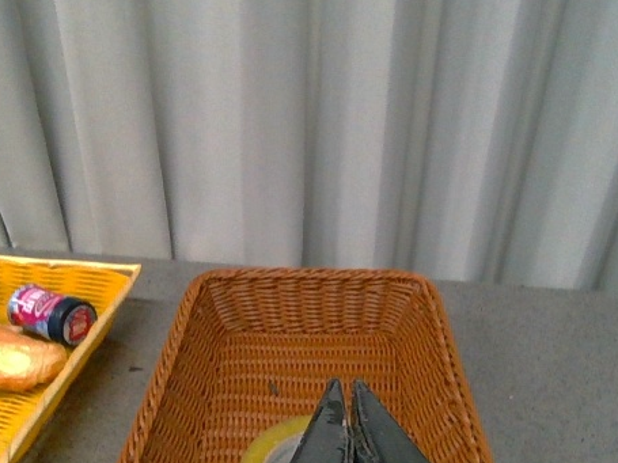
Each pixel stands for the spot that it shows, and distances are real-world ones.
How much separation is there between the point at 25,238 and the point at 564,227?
667 millimetres

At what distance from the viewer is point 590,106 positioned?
0.57 m

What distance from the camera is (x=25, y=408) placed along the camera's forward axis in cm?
43.7

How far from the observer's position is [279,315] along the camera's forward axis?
539 mm

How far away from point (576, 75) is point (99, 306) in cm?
54.6

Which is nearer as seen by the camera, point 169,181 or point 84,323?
point 84,323

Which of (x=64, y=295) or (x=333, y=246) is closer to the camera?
(x=64, y=295)

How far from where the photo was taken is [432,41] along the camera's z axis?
0.59m

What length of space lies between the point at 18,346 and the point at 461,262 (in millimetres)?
490

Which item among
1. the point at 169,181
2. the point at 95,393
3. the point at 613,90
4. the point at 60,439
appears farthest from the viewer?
the point at 169,181

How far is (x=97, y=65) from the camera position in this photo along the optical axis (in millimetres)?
557

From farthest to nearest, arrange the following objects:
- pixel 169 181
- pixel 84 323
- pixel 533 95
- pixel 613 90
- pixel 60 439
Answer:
pixel 169 181, pixel 533 95, pixel 613 90, pixel 84 323, pixel 60 439

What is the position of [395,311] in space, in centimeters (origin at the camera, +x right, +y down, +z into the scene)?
(8.6, 8.0, 53.6)

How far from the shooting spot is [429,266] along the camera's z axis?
69.9 centimetres

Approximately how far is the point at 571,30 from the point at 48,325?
58.8cm

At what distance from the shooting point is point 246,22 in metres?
0.54

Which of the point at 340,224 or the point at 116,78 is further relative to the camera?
the point at 340,224

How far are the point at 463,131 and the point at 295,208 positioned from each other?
20.8 centimetres

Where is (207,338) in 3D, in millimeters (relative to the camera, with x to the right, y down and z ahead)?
(-94, 99, 491)

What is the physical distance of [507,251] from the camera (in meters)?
0.69

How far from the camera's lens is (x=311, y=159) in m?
0.64

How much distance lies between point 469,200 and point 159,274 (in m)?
0.38

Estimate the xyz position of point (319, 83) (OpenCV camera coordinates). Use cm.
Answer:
(1.1, -16.1, 60.4)
